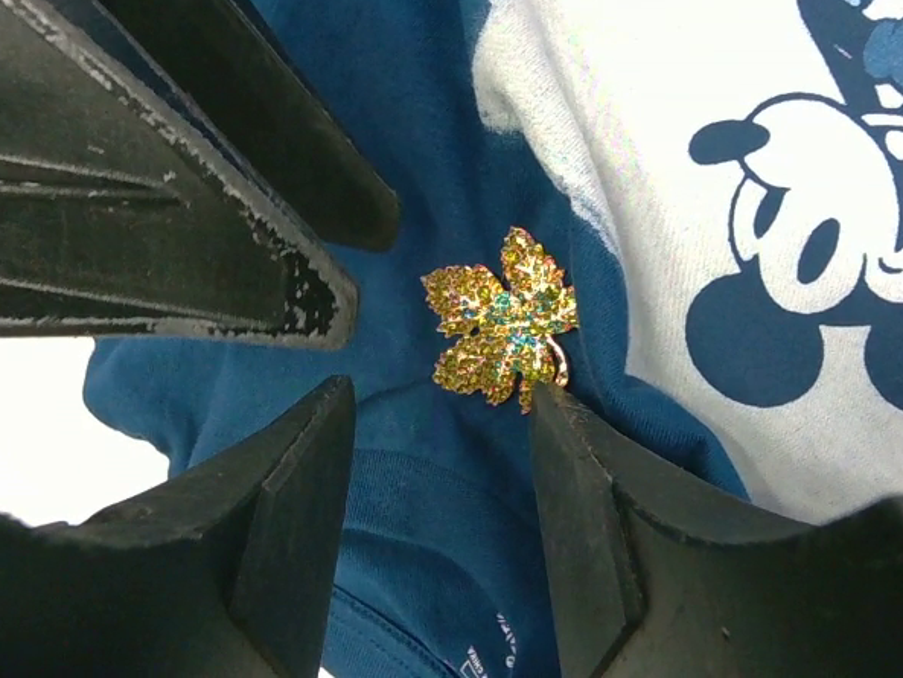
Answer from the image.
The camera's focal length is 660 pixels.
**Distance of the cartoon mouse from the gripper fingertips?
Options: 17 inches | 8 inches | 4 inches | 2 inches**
4 inches

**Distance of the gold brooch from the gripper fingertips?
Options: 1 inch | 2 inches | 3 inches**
1 inch

